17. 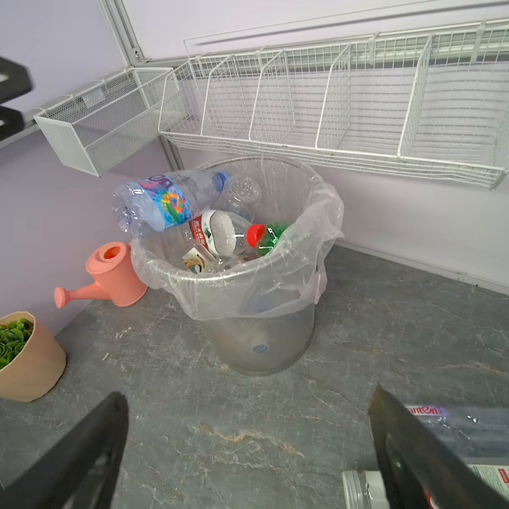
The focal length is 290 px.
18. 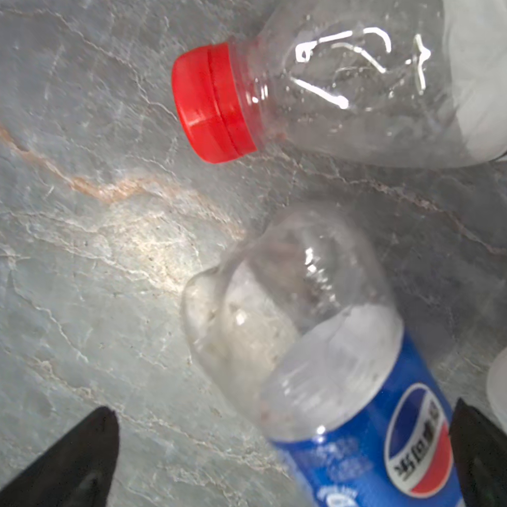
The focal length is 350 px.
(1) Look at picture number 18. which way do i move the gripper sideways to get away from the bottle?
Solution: left
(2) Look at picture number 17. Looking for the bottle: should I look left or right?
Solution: left
